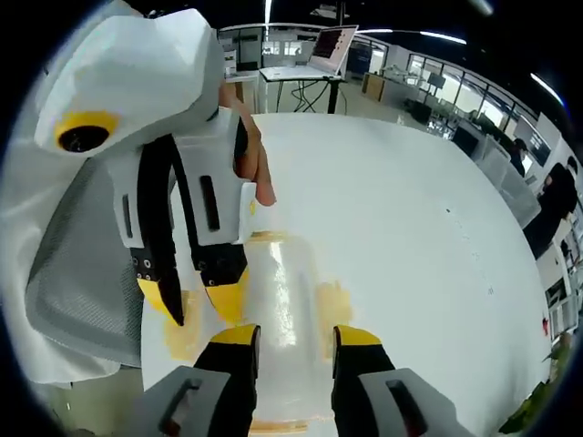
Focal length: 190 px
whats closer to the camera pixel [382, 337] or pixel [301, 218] pixel [382, 337]
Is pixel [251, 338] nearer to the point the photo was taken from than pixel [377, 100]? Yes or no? Yes
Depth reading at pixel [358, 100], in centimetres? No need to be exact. 325
